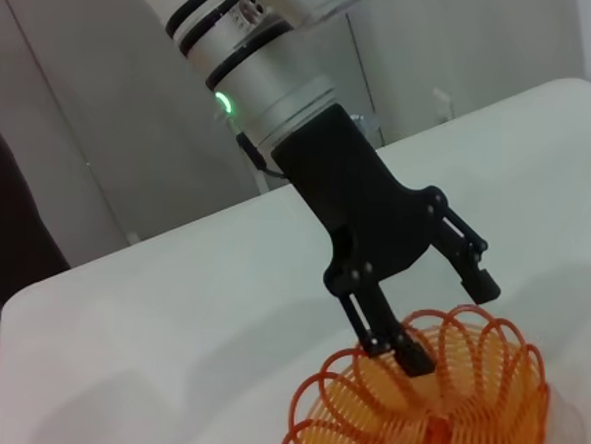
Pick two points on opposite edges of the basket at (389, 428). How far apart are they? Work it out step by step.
True size ≈ 13.7 cm
Endpoints: (289, 428), (546, 428)
Size in the image = 546 − 289 = 257 px
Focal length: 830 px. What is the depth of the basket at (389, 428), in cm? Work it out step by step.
Depth = focal length × true size ÷ size in the image = 830 × 13.7 ÷ 257 = 44.2 cm
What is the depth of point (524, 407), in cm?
46.2
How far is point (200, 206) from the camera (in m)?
2.155
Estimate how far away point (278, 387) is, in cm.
56.2
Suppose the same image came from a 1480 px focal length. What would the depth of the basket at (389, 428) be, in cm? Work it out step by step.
Depth = focal length × true size ÷ size in the image = 1480 × 13.7 ÷ 257 = 78.9 cm
